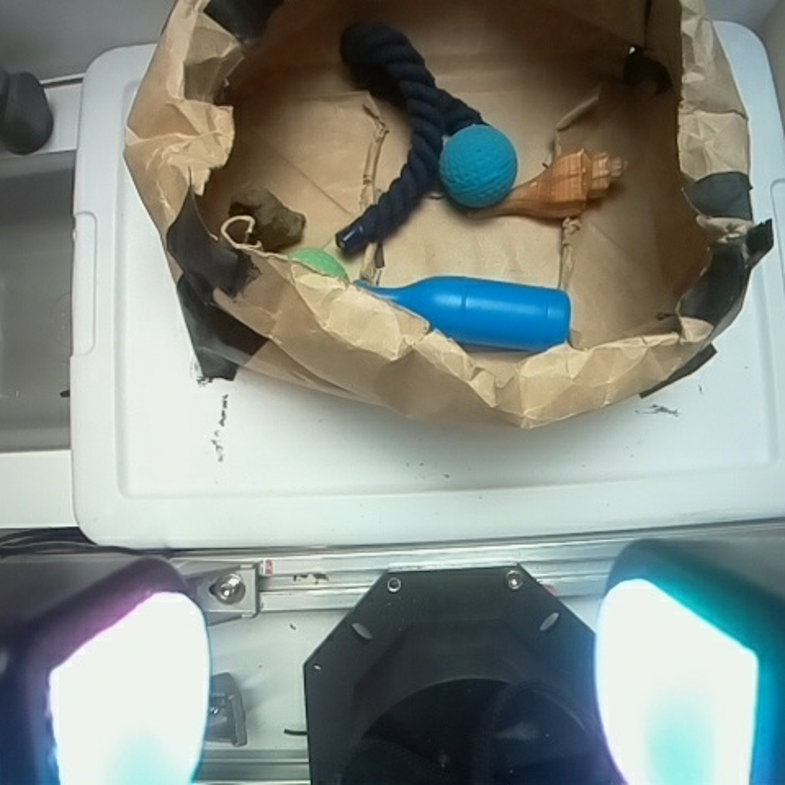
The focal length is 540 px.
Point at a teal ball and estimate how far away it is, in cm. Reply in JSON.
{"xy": [479, 156], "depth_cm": 27.9}
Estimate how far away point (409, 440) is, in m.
0.296
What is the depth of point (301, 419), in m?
0.298
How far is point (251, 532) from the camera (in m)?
0.294
